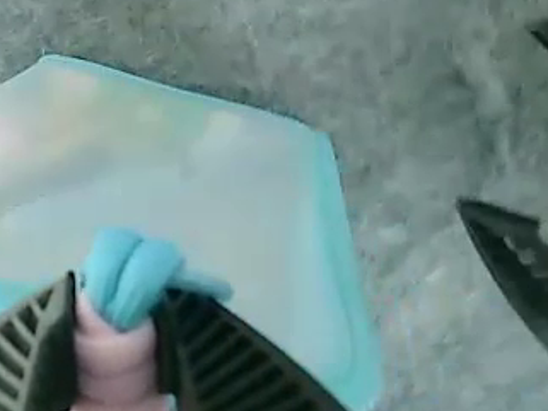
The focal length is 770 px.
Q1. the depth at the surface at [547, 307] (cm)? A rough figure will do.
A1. 16 centimeters

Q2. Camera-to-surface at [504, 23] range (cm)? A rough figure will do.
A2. 29 centimeters

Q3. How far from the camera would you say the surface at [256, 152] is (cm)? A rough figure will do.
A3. 28 centimeters

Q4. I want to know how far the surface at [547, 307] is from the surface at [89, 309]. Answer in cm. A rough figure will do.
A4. 9 centimeters

